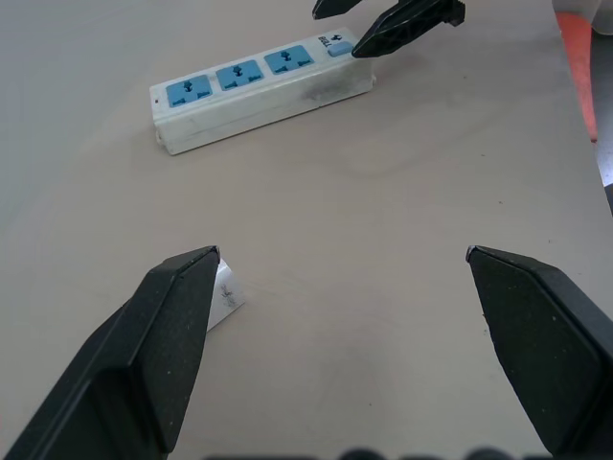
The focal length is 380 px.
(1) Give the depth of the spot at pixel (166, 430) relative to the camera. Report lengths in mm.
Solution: 67 millimeters.
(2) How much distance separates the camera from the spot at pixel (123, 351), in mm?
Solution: 59 millimeters.
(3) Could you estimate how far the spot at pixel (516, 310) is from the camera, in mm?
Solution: 79 millimeters.
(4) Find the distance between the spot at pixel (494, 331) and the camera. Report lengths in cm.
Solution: 8.9 centimeters.
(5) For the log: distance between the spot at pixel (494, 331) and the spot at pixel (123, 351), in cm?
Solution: 8.0 centimeters.
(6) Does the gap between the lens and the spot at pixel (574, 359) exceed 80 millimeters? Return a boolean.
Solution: False
